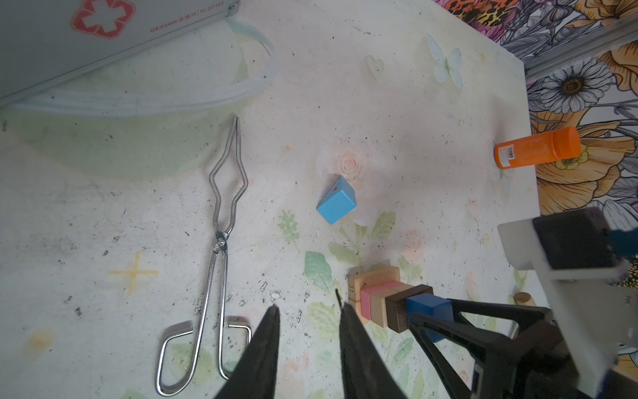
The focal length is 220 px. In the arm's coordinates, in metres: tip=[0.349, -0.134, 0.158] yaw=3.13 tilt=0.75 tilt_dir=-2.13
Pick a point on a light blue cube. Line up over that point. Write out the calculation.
Light blue cube: at (336, 203)
Spot straight below the gripper: (245, 268)
Offset right in the image ≈ 0.098 m
Offset up in the image ≈ 0.063 m
Image right, in the arm's axes = (cos(yaw), sin(yaw)) = (cos(3.13), sin(3.13)) = (-1.000, 0.012)
Image up, in the arm's axes = (-sin(yaw), cos(yaw)) = (-0.012, -1.000)
Move = offset right * image right + offset up * image up = 0.098 * (-1.000, 0.012) + 0.063 * (-0.012, -1.000) = (-0.099, -0.062) m
Goal = tip + move = (0.349, -0.134) + (-0.099, -0.062) = (0.250, -0.196) m
Distance to move = sqrt((-0.099)^2 + (-0.062)^2) = 0.117 m
Lined up already (within 0.02 m)? 0.117 >= 0.02, so no
